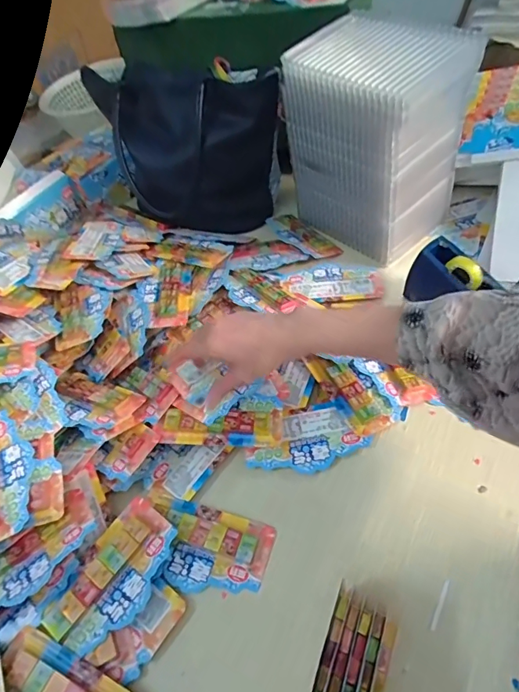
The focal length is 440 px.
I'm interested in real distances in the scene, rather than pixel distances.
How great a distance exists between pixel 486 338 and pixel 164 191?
1.781ft

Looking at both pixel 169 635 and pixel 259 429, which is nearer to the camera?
pixel 169 635

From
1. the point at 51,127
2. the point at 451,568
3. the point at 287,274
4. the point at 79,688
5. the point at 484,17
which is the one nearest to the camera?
the point at 79,688

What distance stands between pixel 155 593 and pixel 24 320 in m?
0.405

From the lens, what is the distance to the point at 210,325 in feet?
1.461

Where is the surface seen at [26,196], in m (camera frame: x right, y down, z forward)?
(-0.454, -0.292, 0.857)

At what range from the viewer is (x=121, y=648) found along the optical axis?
1.318 feet

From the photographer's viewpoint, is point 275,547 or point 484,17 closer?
point 275,547

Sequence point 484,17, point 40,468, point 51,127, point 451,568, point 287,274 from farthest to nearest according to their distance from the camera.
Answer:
point 484,17 → point 51,127 → point 287,274 → point 40,468 → point 451,568

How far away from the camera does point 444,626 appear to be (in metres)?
0.388

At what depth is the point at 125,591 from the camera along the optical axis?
16.37 inches

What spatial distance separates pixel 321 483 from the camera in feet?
1.566

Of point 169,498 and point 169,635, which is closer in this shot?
point 169,635

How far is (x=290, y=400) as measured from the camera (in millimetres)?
539

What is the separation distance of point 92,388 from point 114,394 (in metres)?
0.043

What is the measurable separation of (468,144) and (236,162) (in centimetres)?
37.1

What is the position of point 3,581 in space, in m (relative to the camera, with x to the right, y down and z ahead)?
(-0.242, 0.223, 0.416)

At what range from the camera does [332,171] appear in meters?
0.629

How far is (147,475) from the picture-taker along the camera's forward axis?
505 mm

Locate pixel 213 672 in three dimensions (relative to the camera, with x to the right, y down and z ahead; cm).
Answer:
(-4.1, 29.1, 39.2)

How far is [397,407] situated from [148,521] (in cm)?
30.3

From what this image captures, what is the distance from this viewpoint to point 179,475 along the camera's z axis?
50.2 cm

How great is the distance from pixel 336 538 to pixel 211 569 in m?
0.129
